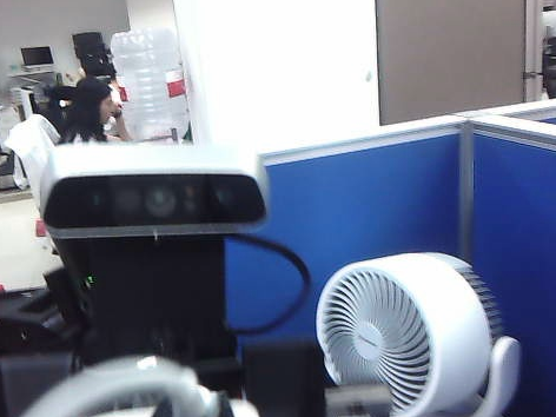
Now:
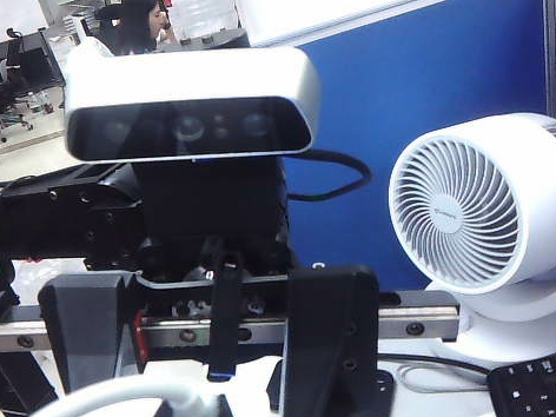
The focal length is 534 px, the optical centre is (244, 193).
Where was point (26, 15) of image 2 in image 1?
out of view
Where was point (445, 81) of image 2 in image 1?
[374, 215]
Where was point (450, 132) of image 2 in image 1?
[374, 264]
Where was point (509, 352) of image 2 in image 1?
out of view
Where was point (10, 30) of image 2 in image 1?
out of view
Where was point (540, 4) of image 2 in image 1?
[456, 159]
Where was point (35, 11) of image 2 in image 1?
out of view
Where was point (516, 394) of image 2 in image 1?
out of view
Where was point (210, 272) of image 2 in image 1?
hidden
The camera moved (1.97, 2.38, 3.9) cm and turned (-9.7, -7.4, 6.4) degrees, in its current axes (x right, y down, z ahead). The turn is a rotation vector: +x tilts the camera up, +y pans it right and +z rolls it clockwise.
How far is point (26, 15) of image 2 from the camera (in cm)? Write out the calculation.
In image 1: out of view, so can't triangulate
Depth by eye ≈ 494.3 cm
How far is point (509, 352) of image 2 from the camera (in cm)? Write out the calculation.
In image 1: out of view, so can't triangulate
Depth by eye ≈ 64.1 cm
